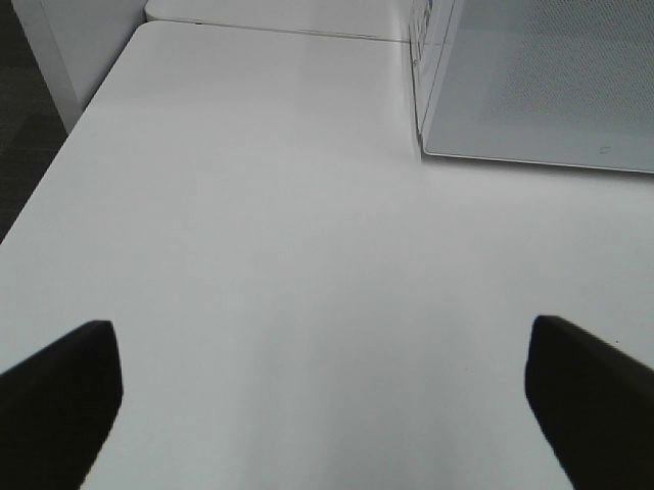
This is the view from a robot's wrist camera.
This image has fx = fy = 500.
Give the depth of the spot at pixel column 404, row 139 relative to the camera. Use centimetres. It's roughly 54.8 cm from the lens.
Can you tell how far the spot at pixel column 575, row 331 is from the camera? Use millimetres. Roughly 105 mm from the viewpoint.
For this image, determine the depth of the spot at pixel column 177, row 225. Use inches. 17.9 in, roughly.
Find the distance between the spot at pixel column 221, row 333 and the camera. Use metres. Somewhere near 0.383 m.
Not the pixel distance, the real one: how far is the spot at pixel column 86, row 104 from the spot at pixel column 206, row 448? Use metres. About 0.448 m apart.
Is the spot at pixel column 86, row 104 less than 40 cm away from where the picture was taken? no
